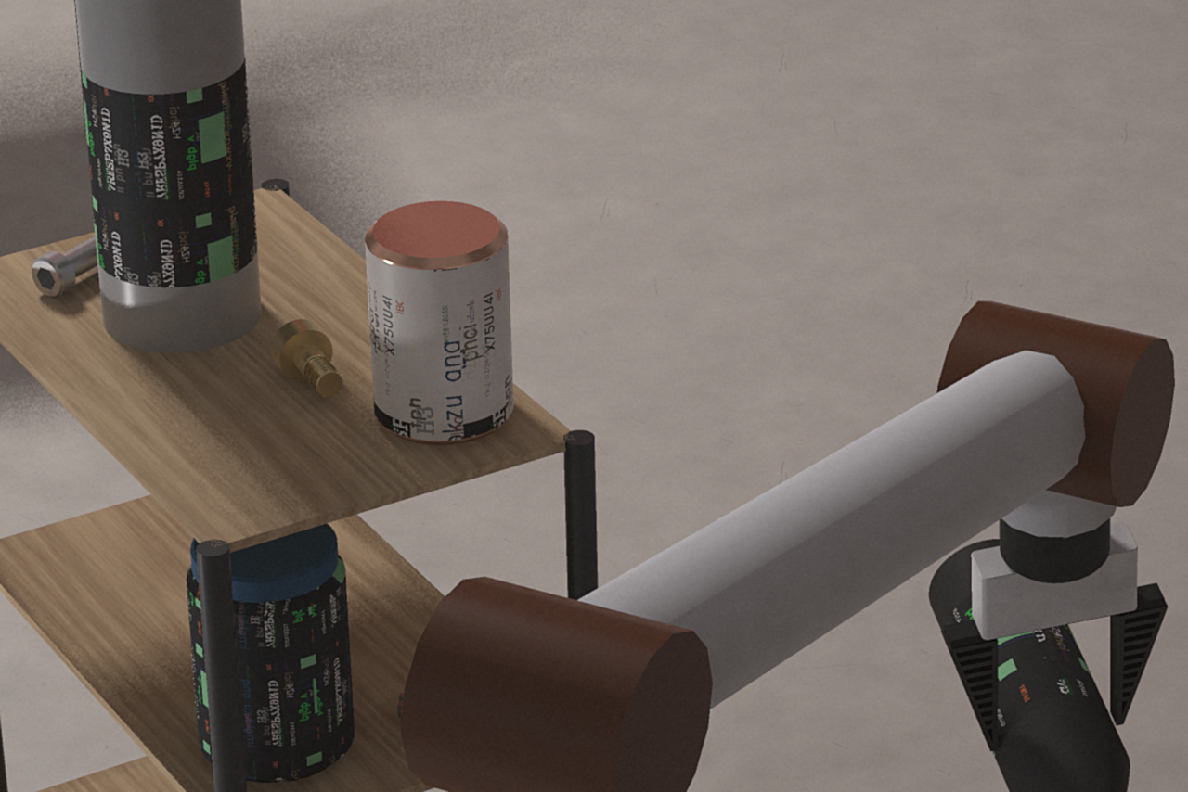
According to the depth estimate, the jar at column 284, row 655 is 222cm from the camera.
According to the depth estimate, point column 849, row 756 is 293cm from the camera.
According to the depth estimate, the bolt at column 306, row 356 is 225cm from the camera.
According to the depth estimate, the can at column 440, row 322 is 217cm from the camera.
